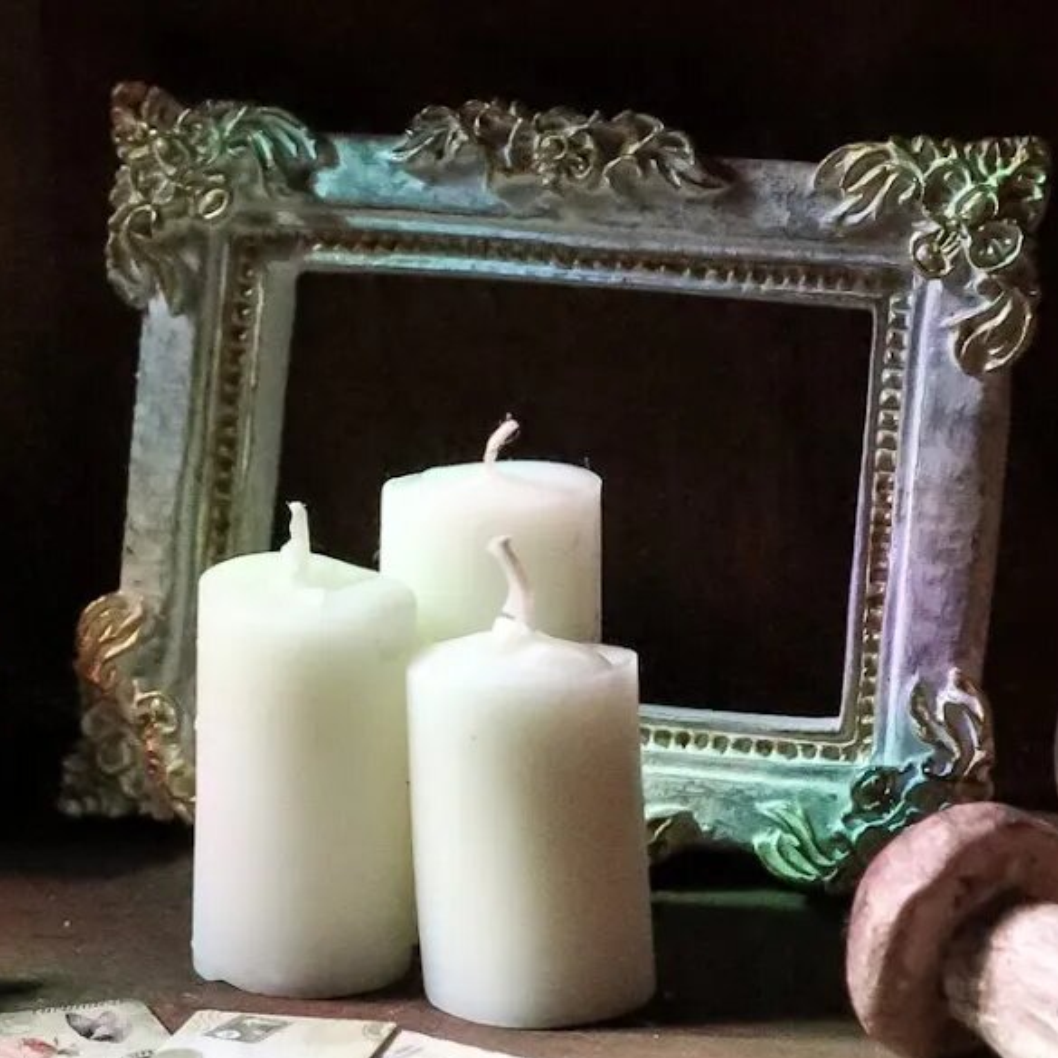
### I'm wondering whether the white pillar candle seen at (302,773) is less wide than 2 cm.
No

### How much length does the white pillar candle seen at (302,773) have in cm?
Approximately 11.1 cm

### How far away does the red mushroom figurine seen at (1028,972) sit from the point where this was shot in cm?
Approximately 76.4 cm

